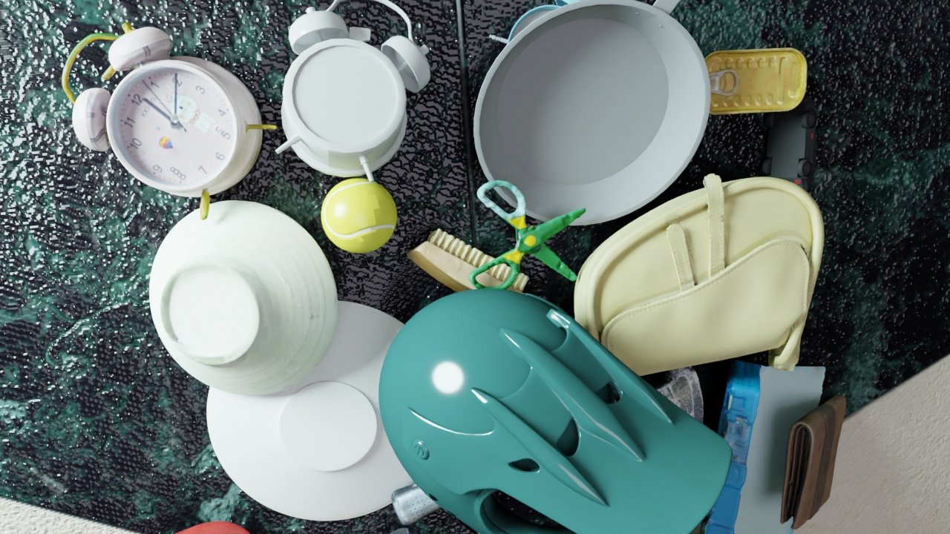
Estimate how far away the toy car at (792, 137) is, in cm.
64.6
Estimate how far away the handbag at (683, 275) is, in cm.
62.0
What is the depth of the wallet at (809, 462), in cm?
70.9
